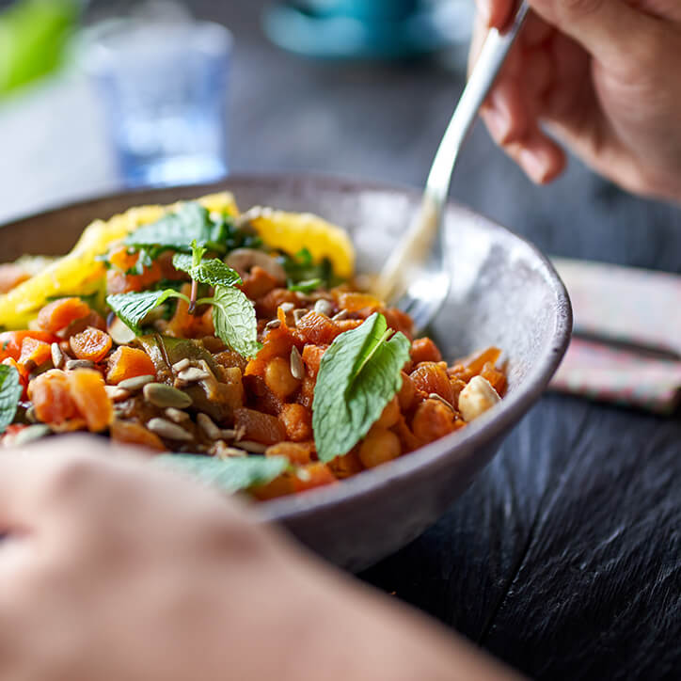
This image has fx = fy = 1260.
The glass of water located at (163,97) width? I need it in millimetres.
Somewhere near 69 mm.
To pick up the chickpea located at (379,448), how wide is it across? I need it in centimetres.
About 1.1 cm, judging by the image.
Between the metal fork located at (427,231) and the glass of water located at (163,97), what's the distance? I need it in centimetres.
The distance is about 29.3 cm.
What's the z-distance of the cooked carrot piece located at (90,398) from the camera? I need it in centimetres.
Roughly 32.8 cm from the viewpoint.
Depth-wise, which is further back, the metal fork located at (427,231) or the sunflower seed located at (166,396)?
The more distant is the metal fork.
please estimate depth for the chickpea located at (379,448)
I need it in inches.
About 13.0 in.
